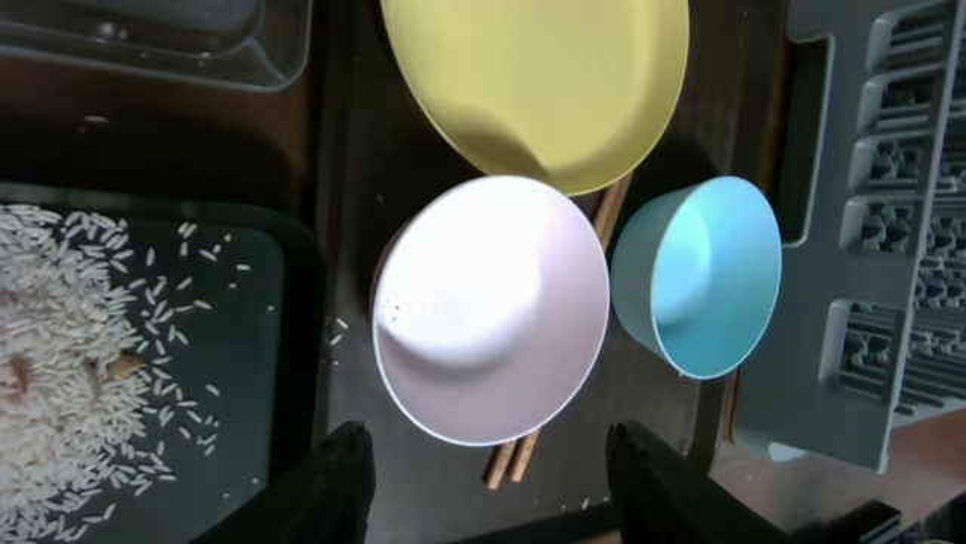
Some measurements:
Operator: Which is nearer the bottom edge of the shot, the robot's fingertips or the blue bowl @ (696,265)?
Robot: the robot's fingertips
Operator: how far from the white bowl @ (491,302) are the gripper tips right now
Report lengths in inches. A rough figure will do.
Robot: 7 in
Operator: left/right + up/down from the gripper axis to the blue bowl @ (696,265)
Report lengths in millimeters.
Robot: 144 mm to the right and 71 mm down
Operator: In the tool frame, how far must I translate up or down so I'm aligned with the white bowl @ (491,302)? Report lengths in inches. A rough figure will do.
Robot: 2 in down
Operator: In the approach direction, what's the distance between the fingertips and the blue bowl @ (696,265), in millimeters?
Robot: 233 mm
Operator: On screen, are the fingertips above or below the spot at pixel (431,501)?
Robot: above
